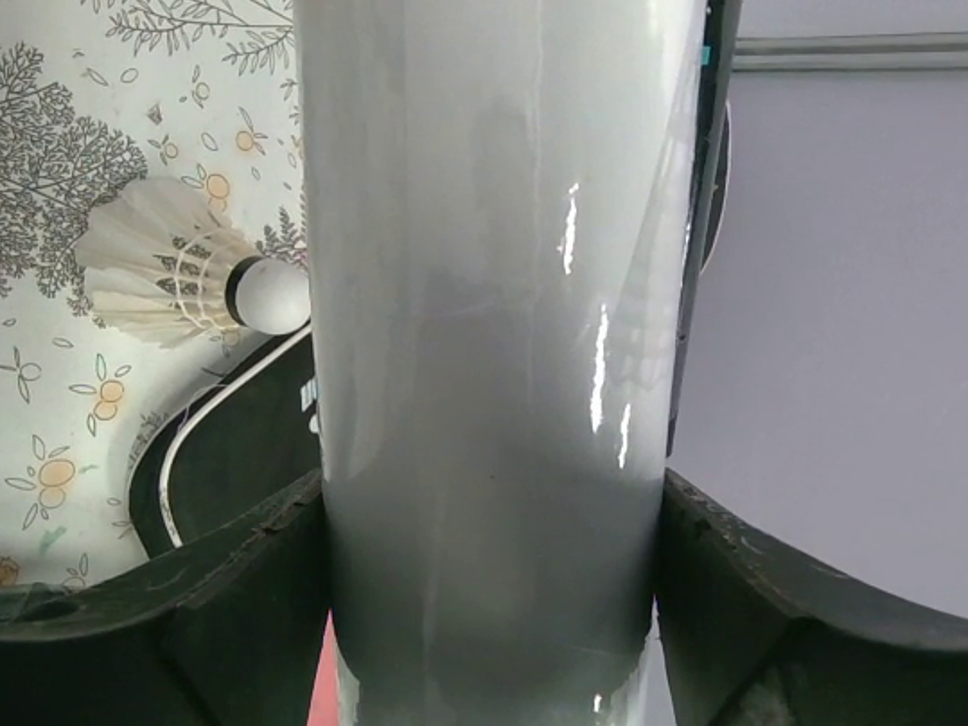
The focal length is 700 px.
**Question:** Where is the white tube located with respect to the camera? Answer as x, y, z in inches, with axes x forward, y left, z up.
**Answer:** [3.7, 0.0, 1.5]

**Question:** where is the shuttlecock relative to the camera? answer as x, y, z in inches, using x forward, y left, z up.
**Answer:** [9.8, 4.5, 1.6]

